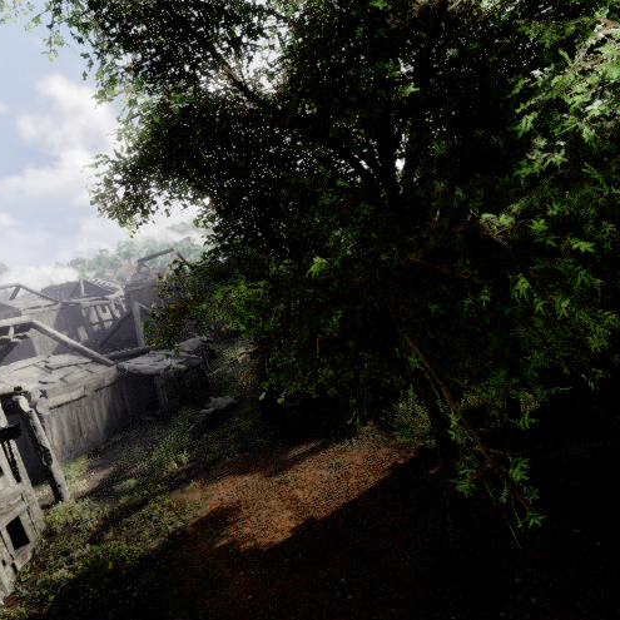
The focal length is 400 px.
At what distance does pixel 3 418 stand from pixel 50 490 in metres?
4.84

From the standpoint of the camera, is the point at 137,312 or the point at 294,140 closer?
the point at 294,140

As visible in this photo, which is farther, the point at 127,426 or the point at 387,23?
the point at 127,426

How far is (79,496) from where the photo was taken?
13.7 metres

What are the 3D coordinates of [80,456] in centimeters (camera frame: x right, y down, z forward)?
(-997, 639, 1731)

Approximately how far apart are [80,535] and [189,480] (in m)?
3.35

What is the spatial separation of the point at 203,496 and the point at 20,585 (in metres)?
4.66

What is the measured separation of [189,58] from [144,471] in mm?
14021

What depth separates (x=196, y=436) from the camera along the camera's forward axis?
17228 millimetres

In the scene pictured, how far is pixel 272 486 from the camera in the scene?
11797mm

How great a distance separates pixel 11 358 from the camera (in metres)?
40.4

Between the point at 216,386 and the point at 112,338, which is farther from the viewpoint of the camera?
the point at 112,338

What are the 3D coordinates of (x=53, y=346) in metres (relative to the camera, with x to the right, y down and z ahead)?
(-26.99, 3.86, 42.10)

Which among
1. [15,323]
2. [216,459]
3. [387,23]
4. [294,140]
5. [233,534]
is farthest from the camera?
[15,323]

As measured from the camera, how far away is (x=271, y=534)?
963cm

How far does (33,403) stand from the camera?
51.9ft

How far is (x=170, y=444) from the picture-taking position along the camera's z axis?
51.9 feet

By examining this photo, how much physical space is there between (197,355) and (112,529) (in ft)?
45.9

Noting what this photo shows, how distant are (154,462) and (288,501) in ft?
21.6

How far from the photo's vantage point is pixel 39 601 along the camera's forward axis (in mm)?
8882

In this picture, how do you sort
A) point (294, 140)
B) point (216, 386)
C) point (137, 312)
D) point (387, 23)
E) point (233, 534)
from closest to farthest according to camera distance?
point (387, 23), point (294, 140), point (233, 534), point (216, 386), point (137, 312)

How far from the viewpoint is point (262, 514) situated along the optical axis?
34.5 feet

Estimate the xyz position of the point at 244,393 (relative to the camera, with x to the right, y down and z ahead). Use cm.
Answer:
(-353, 459, 2176)
